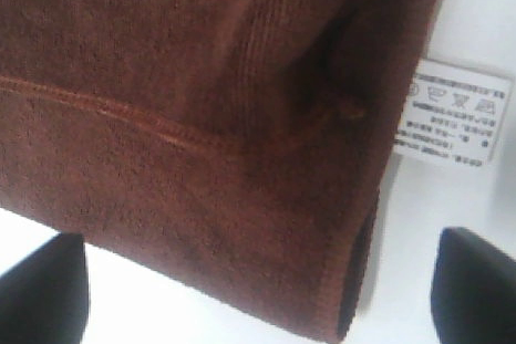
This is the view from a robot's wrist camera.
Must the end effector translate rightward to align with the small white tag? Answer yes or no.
Yes
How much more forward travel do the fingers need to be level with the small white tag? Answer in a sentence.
The small white tag is 3.1 cm ahead.
